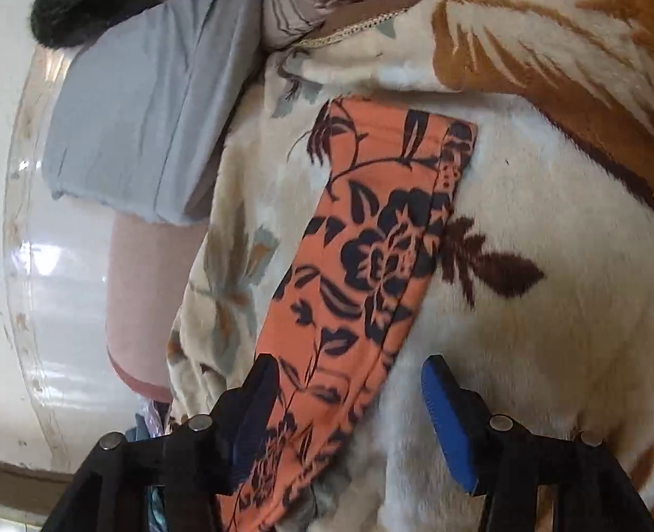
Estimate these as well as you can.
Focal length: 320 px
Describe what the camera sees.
A long piece of orange fabric with a dark floral print lies on a plush cream blanket with brown leaf designs. A grey cloth item and a dusty pink item are at the left, near a shiny pale surface. Two dark gripper fingers reach in from the bottom of the view.
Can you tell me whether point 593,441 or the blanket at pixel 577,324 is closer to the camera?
point 593,441
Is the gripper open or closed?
It is open.
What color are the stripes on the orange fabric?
The orange fabric has no stripes; it has a dark floral and leaf pattern.
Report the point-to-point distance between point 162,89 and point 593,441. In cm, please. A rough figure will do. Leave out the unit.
46
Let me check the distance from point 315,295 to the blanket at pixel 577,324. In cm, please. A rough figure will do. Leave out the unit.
13
